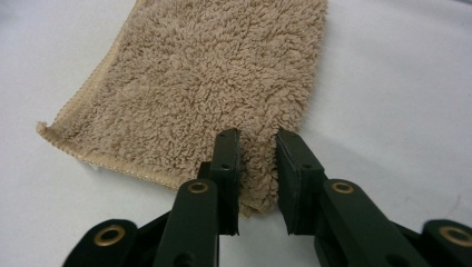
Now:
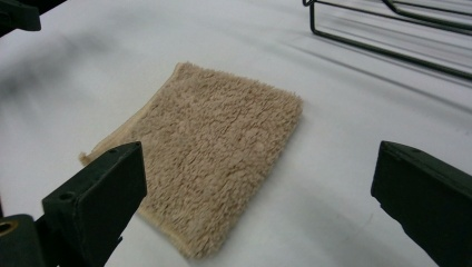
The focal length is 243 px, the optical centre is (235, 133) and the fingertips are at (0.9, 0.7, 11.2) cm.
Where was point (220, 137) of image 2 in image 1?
[234, 59]
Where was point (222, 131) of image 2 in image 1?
[234, 52]
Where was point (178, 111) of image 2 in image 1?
[163, 43]
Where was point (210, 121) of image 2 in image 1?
[213, 44]
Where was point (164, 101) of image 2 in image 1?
[137, 35]
